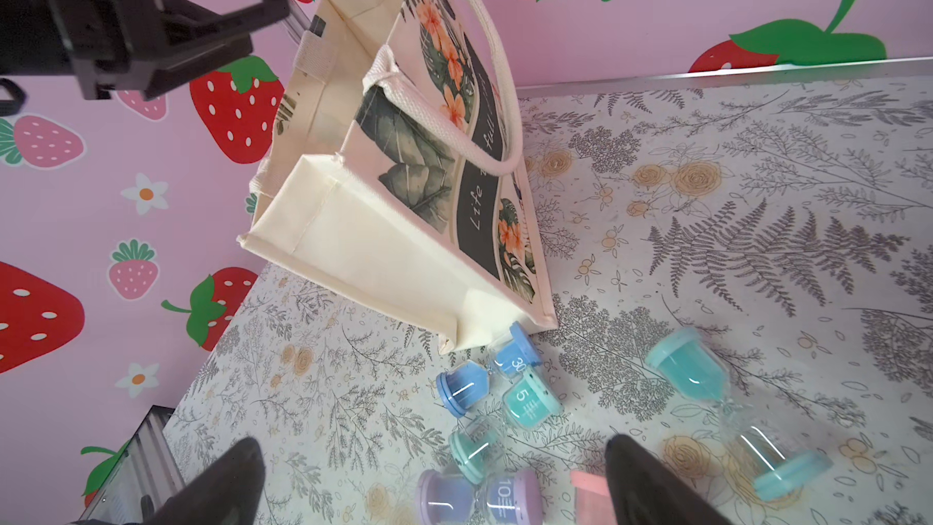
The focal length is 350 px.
jaw tips to the canvas bag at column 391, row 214 forward along the gripper's axis - 135 millimetres
shift to point the fingers at the canvas bag - 26 millimetres left, 18 millimetres up
